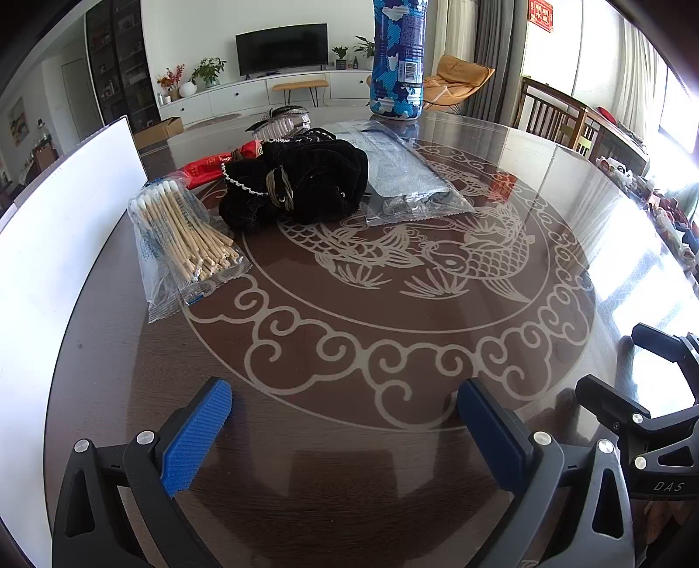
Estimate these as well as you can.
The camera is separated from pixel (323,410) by 10.9 centimeters.
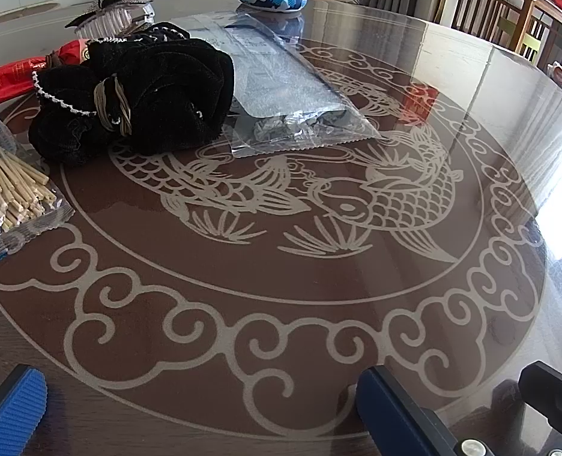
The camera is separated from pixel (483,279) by 16.2 centimeters.
